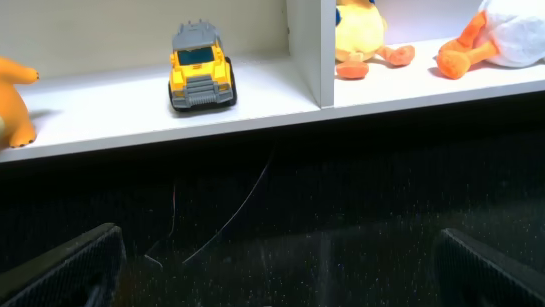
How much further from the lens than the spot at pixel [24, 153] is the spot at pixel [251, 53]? 170 mm
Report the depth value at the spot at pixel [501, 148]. 397 mm
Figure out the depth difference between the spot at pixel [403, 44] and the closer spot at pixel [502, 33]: 126 mm
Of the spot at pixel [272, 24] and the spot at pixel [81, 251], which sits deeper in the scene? the spot at pixel [272, 24]
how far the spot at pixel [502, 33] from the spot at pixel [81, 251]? 382 mm
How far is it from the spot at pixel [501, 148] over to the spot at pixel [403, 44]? 177 mm
